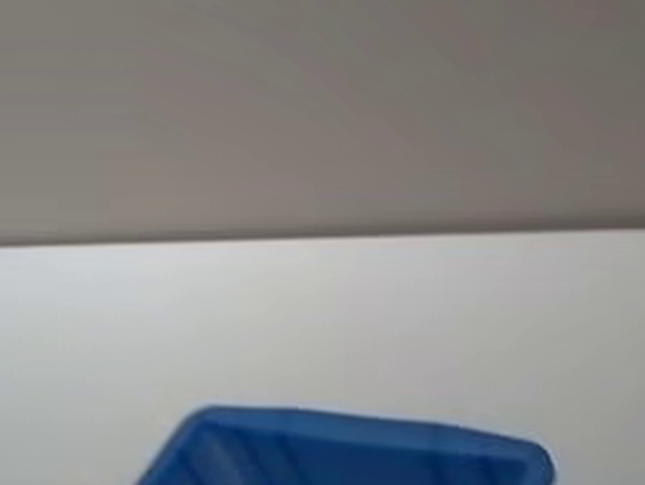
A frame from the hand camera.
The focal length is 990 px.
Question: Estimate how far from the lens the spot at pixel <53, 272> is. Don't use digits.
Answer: seventy-six centimetres

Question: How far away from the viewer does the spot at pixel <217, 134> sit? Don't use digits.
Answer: sixty-seven centimetres

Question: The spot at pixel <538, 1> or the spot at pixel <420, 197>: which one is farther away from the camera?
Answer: the spot at pixel <420, 197>

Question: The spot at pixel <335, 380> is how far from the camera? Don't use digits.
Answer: fifty-five centimetres

